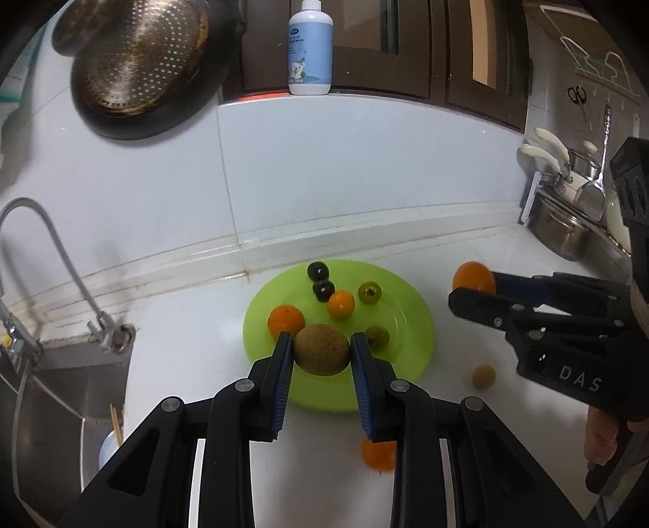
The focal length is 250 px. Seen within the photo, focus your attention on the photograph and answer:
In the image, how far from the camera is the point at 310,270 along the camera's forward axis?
320 mm

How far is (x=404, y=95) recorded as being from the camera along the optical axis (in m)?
0.335

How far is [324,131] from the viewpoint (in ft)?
0.944

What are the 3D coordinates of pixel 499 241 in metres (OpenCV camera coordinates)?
(0.399, -0.077, 0.450)

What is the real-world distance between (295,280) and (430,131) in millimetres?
319

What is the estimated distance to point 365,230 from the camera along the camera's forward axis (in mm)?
393

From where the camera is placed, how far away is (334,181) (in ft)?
1.113

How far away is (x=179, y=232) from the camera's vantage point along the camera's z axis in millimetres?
307

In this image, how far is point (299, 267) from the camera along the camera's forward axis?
34.3 cm

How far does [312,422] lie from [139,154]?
0.358 m

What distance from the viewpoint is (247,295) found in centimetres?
33.2

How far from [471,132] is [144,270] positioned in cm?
60.2

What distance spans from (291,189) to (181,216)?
15.7cm

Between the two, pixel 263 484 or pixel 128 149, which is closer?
pixel 263 484

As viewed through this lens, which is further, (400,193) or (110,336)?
(400,193)

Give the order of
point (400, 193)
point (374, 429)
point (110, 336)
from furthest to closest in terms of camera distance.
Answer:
point (400, 193) > point (110, 336) > point (374, 429)

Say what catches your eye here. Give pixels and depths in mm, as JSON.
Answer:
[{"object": "small orange fruit", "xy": [340, 304], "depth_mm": 278}, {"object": "larger orange fruit", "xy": [285, 319], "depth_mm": 252}, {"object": "olive-green round fruit", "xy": [369, 292], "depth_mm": 300}, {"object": "small yellowish fruit", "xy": [483, 375], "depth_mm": 203}, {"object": "round brown-speckled fruit", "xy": [321, 354], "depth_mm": 103}, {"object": "white countertop", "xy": [182, 365], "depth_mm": 242}]

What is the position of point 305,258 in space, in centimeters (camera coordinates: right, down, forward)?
(-2.5, -2.6, 38.6)
